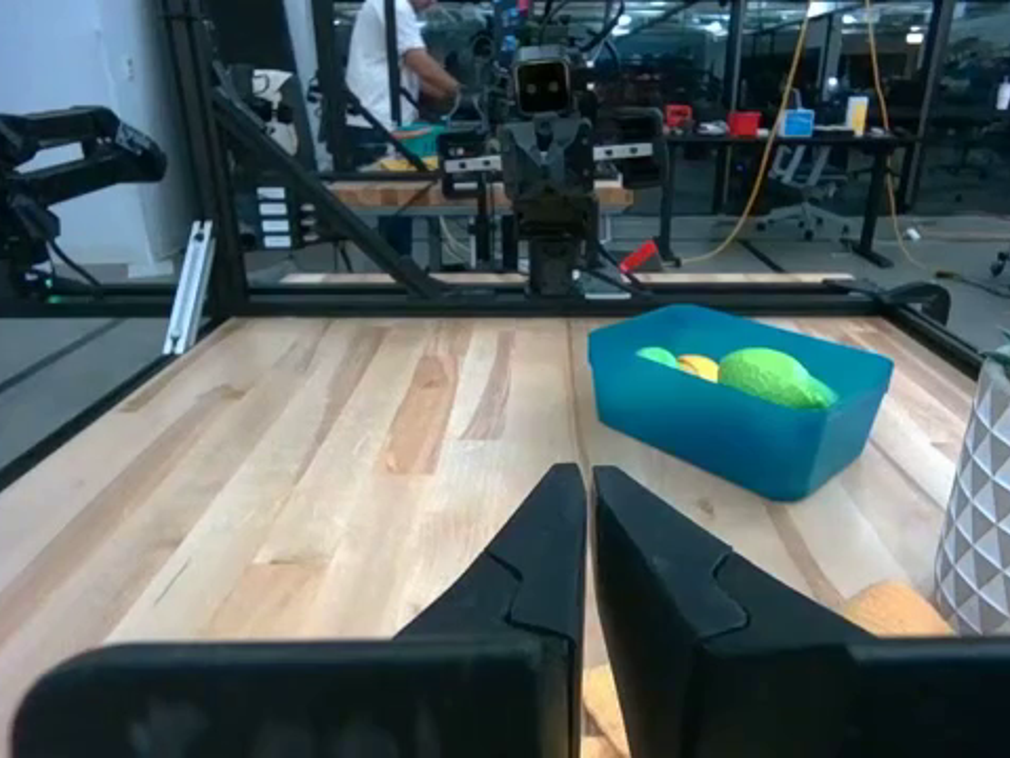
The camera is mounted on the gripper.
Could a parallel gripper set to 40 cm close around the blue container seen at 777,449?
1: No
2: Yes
2
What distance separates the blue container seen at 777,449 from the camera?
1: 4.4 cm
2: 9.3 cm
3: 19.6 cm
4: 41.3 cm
4
